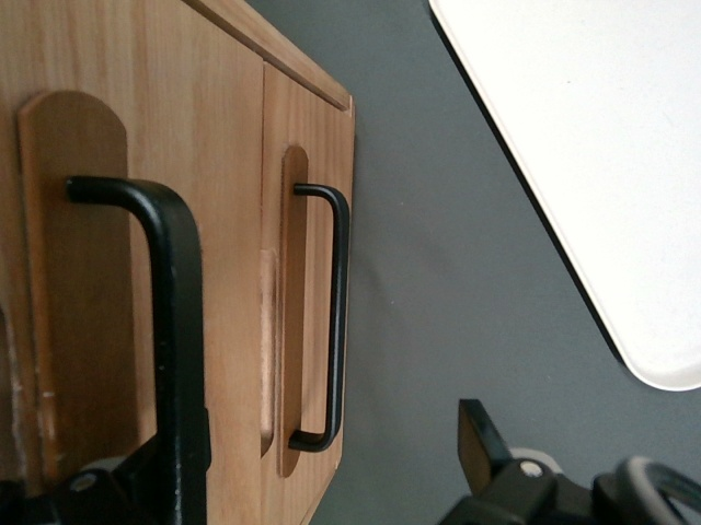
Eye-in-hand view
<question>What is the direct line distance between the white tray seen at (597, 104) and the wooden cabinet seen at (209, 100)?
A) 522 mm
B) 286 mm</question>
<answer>B</answer>
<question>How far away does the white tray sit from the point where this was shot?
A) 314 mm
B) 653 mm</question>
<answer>A</answer>
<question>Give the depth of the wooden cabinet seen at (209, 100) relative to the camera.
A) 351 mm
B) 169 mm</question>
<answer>B</answer>
